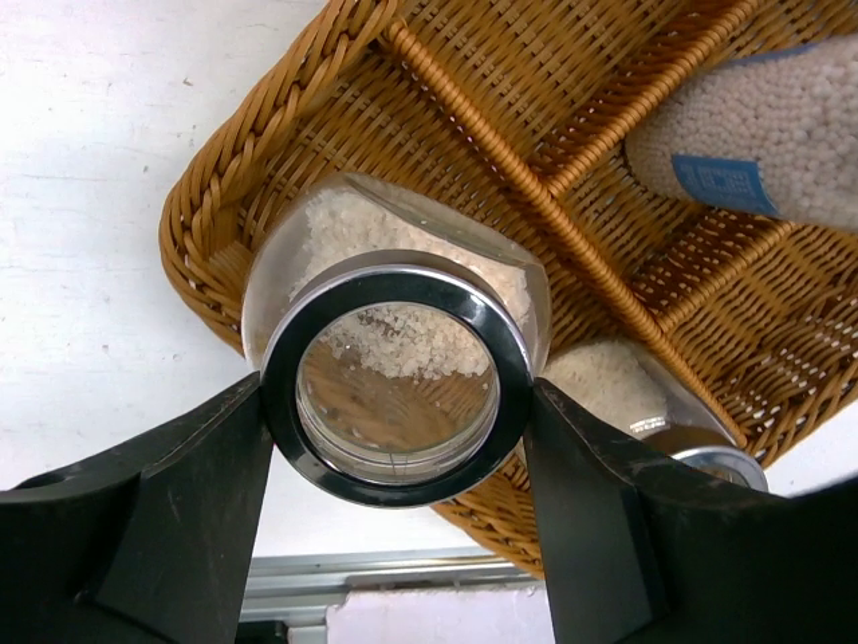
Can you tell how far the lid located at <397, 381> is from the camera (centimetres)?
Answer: 14.6 centimeters
